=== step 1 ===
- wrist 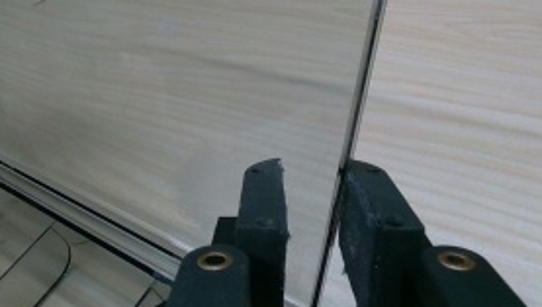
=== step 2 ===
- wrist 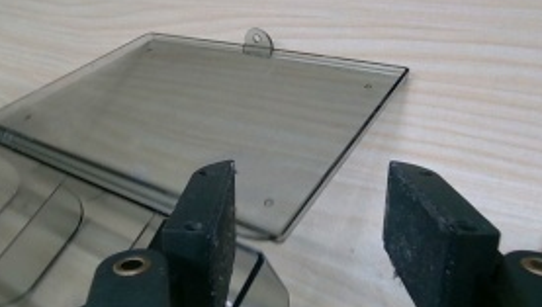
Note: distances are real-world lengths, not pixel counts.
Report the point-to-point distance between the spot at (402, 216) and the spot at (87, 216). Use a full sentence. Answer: From the spot at (402, 216) to the spot at (87, 216) it is 0.173 m.
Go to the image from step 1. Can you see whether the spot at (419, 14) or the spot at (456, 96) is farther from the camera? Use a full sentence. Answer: Comparing how far the spot at (419, 14) and the spot at (456, 96) are from the camera, the farther is the spot at (419, 14).
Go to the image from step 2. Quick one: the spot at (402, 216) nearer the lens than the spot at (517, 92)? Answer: yes
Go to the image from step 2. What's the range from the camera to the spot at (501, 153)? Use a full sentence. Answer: Measured from the camera, the spot at (501, 153) is 0.171 m away.
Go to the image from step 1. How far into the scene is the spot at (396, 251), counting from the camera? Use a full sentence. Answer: The scene depth at the spot at (396, 251) is 0.075 m.
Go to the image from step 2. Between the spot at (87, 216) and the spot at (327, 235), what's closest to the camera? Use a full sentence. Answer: From the camera's viewpoint, the closer of the spot at (87, 216) and the spot at (327, 235) is the spot at (327, 235).
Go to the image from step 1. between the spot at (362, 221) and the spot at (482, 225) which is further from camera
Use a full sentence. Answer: For the spot at (362, 221) versus the spot at (482, 225), the deeper object is the spot at (482, 225).
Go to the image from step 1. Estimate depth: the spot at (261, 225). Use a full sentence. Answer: By my estimate, the spot at (261, 225) is 0.077 m from the camera.
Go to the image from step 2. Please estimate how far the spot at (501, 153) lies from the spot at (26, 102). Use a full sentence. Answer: The spot at (501, 153) and the spot at (26, 102) are 0.295 m apart.
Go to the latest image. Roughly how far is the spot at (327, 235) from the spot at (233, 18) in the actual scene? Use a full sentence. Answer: As the crow flies, the spot at (327, 235) to the spot at (233, 18) is 0.175 m.
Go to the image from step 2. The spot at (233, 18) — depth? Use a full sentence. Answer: The camera is separated from the spot at (233, 18) by 0.286 m.
